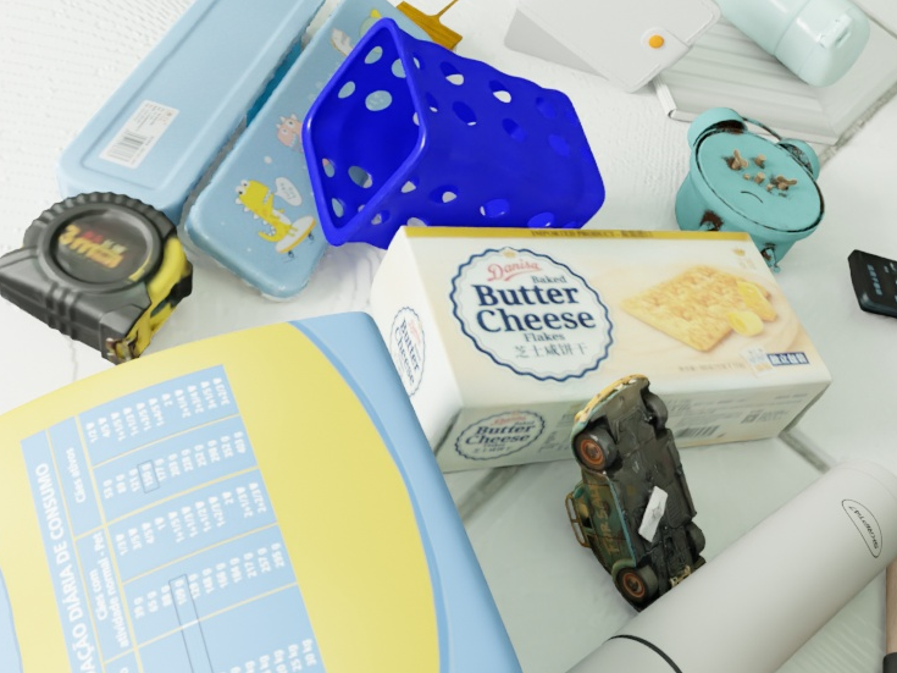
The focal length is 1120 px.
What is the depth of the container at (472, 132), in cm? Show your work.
Edges: (303, 151), (593, 153)
True size: about 14.2 cm
Size in pixels = sqrt((593 - 303)^2 + (153 - 151)^2) = 290 px
Depth = focal length * true size / size in pixels = 1120 * 14.2 / 290 = 54.8 cm
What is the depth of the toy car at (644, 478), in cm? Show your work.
Edges: (595, 395), (655, 601)
True size: about 9.4 cm
Size in pixels = sqrt((655 - 595)^2 + (601 - 395)^2) = 215 px
Depth = focal length * true size / size in pixels = 1120 * 9.4 / 215 = 49.0 cm
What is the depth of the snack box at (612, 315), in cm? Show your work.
Edges: (388, 353), (793, 312)
True size: about 20.1 cm
Size in pixels = sqrt((793 - 388)^2 + (353 - 312)^2) = 407 px
Depth = focal length * true size / size in pixels = 1120 * 20.1 / 407 = 55.3 cm
